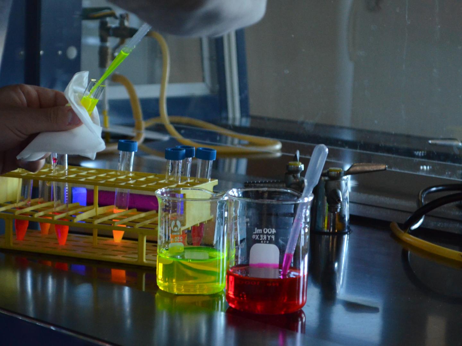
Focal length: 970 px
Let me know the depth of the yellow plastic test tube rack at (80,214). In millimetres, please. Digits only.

1014

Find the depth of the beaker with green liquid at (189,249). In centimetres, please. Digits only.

92.1

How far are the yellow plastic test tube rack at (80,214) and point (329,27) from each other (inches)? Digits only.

21.7

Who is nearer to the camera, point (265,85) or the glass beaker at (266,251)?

glass beaker at (266,251)

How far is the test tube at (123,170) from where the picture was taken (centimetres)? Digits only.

110.2

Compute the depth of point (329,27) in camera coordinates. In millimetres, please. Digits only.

1381

